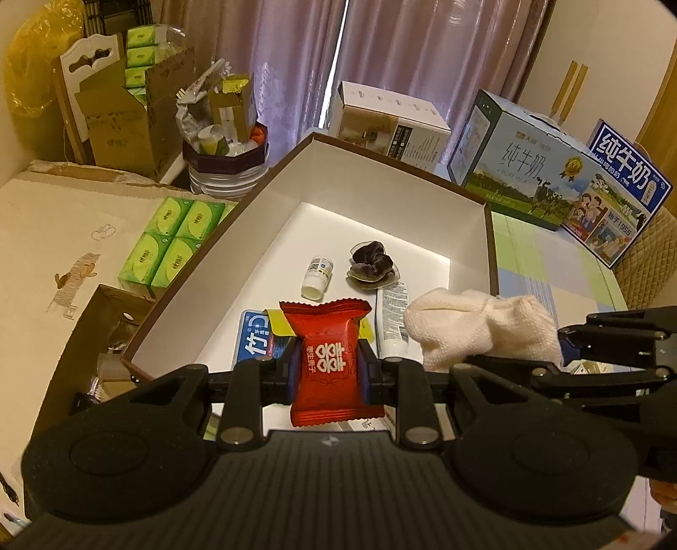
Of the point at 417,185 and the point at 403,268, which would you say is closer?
the point at 417,185

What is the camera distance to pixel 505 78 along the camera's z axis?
1.01 meters

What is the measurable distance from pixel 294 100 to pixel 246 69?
283mm

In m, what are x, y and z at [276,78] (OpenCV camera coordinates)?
(-0.250, -0.891, 1.271)

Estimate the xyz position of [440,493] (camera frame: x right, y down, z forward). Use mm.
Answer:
(20, 40, 43)

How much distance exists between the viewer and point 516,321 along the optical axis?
126 mm

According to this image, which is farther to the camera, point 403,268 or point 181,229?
point 181,229

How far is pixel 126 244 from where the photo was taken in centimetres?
66.4

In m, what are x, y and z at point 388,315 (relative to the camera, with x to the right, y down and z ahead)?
(0.063, 0.051, 0.336)

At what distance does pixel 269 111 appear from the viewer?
139.2 cm

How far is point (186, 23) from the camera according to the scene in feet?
3.43

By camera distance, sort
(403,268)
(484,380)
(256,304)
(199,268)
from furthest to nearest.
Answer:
(403,268), (256,304), (199,268), (484,380)

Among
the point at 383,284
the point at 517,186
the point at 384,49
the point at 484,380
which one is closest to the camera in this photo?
the point at 484,380

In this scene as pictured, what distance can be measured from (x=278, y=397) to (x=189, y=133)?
96.1 cm

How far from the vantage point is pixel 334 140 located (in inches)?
14.40

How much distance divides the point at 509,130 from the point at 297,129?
3.992 feet

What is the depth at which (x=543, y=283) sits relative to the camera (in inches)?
17.67

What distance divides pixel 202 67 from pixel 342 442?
166.4 centimetres

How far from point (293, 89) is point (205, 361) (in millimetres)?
1391

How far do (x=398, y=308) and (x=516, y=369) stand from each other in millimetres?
225

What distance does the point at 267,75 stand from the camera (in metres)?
1.26

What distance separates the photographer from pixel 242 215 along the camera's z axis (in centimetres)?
26.8

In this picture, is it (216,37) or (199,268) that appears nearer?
(199,268)
